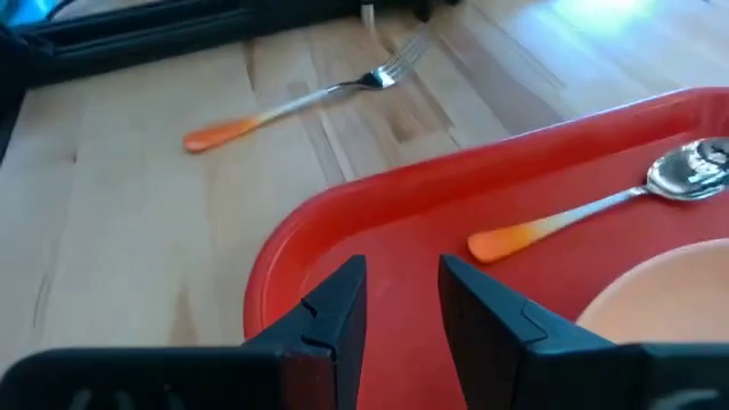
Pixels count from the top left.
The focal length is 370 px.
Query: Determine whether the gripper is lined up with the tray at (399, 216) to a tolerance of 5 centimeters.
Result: yes
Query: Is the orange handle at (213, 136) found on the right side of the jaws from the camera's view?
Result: no
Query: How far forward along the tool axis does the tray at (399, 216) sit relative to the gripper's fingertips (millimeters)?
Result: about 107 millimeters
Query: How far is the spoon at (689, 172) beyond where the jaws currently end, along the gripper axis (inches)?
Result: about 4.6 inches
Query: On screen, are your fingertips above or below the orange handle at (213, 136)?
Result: below
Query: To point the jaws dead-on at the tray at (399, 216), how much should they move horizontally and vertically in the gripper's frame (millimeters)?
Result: right: 6 millimeters / down: 27 millimeters
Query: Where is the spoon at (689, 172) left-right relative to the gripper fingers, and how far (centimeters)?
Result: right: 18.2 centimeters
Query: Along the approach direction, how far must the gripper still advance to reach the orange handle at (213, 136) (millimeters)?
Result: about 183 millimeters
